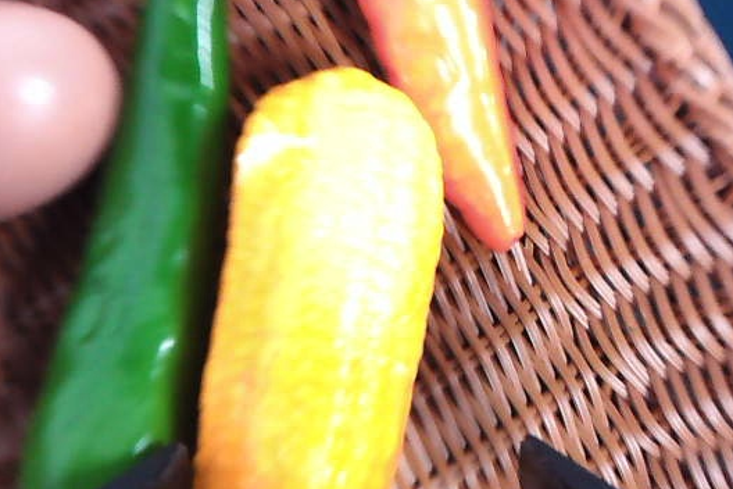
What's the planar correction from the current tool axis to the corn?
0.008m to the left / 0.022m up
What's the planar correction from the current tool axis to the green pepper?
0.046m to the left / 0.030m up
What's the planar correction from the current tool axis to the pinkish egg?
0.077m to the left / 0.062m up
How far in front of the end effector tip, along its axis, is the pinkish egg?
0.037m
